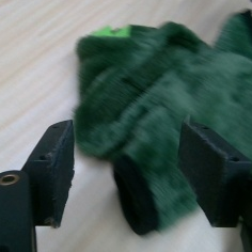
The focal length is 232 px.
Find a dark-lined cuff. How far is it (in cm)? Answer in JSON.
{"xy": [135, 201], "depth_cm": 13.5}
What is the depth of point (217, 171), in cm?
7.4
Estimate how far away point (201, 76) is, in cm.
16.3
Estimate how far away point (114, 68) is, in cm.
17.8
